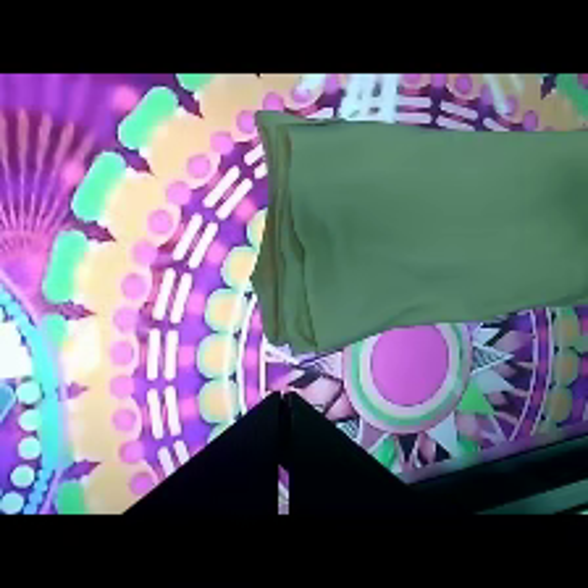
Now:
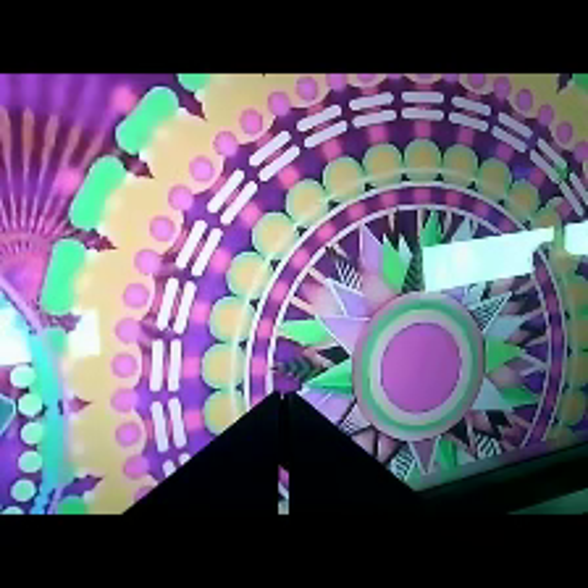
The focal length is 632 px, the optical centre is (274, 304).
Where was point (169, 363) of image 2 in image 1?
[165, 352]
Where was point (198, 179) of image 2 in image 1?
[195, 176]
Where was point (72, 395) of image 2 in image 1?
[70, 381]
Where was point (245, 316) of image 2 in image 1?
[240, 307]
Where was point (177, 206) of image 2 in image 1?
[174, 200]
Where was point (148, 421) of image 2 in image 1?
[144, 408]
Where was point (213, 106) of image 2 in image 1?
[211, 105]
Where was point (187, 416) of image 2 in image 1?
[182, 404]
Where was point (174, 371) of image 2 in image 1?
[170, 360]
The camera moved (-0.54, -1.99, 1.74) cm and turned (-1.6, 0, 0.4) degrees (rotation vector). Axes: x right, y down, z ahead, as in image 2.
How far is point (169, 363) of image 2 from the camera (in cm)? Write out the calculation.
In image 1: (165, 352)
Lens distortion: small
With the camera's turn undone = (165, 352) rotated by (1.6, 0, -0.4) degrees = (165, 335)
Shift in y = 335 - 363 = -28 px
Pixels from centre = 335 - 304 = 31 px
Depth = (focal length · move down - pixels from centre · move ahead) / shift = (632 · (-1.99) - 31 · 1.74) / (-28) = (-1257.68 - 53.94) / (-28) = -1311.62 / (-28) = 46.8 cm
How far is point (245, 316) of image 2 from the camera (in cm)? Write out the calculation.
In image 1: (240, 307)
Lens distortion: small
With the camera's turn undone = (240, 307) rotated by (1.6, 0, -0.4) degrees = (240, 290)
Shift in y = 290 - 316 = -26 px
Pixels from centre = 290 - 304 = -14 px
Depth = (focal length · move down - pixels from centre · move ahead) / shift = (632 · (-1.99) - (-14) · 1.74) / (-26) = (-1257.68 - (-24.36)) / (-26) = -1233.32 / (-26) = 47.4 cm
